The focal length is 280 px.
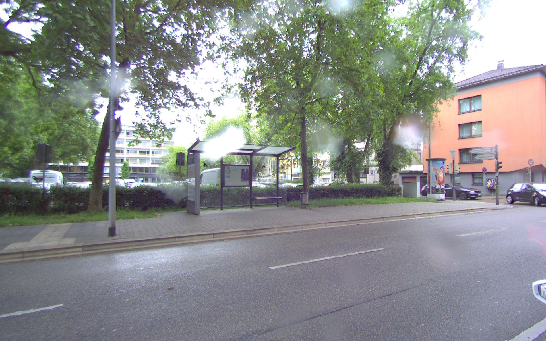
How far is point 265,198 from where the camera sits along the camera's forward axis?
1653cm

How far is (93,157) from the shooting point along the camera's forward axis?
1096cm

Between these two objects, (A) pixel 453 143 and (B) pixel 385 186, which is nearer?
(B) pixel 385 186

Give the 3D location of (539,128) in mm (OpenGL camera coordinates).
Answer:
(25643, 4142, -27102)

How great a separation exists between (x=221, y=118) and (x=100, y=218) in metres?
33.5

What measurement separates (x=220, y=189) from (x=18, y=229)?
29.0 ft

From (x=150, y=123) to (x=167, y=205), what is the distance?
18.0ft

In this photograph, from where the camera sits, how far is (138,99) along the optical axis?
1510cm

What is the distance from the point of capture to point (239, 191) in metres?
16.2

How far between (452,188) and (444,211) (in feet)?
50.4

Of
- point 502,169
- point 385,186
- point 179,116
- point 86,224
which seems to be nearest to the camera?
point 86,224

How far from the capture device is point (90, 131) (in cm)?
4901

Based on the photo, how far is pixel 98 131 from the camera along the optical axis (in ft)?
36.8

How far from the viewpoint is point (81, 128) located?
157ft

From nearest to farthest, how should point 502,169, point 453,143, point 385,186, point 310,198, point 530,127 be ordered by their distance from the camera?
point 310,198
point 385,186
point 530,127
point 502,169
point 453,143

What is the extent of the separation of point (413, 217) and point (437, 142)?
27328 millimetres

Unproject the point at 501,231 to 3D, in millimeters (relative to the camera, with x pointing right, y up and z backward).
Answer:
(6599, -1642, -8172)

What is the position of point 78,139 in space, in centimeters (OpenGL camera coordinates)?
(-3477, 563, -4939)

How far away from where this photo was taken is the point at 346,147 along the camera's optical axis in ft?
82.6

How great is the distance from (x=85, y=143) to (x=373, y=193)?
170 ft

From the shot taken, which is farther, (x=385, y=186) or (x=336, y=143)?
(x=336, y=143)

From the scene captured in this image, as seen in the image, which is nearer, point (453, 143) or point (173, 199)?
point (173, 199)

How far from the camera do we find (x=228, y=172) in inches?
516
